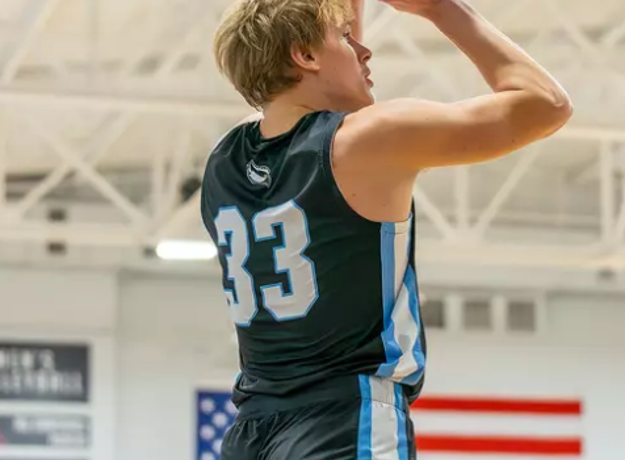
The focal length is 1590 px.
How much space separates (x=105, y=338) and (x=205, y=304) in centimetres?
122

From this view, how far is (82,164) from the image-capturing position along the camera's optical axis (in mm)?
13293

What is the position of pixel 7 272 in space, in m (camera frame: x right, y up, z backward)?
(-3.30, -0.46, -17.29)

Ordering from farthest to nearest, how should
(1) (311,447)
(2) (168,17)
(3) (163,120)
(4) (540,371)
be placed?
(4) (540,371), (3) (163,120), (2) (168,17), (1) (311,447)

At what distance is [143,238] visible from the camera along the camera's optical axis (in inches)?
577

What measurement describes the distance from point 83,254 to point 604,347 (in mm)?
6268

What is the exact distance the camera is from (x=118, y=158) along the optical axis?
17199 millimetres

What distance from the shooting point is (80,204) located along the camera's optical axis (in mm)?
17499

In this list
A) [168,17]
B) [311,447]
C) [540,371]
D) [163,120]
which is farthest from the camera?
[540,371]

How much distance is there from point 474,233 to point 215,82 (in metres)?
3.76

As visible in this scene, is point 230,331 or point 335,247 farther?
point 230,331

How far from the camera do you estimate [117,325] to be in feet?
57.5

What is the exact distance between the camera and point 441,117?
10.0 ft

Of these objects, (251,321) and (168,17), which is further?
(168,17)

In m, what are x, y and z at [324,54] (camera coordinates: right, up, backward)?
(0.03, 0.36, -3.22)

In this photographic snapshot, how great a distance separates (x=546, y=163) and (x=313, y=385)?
15.7 m

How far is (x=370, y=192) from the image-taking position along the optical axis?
316cm

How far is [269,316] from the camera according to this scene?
324 cm

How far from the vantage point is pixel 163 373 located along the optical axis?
17.6 m

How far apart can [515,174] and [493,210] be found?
408 millimetres

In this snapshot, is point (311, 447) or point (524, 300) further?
point (524, 300)

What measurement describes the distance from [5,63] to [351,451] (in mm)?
9783

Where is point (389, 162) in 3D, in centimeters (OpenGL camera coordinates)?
(15, 13, -309)
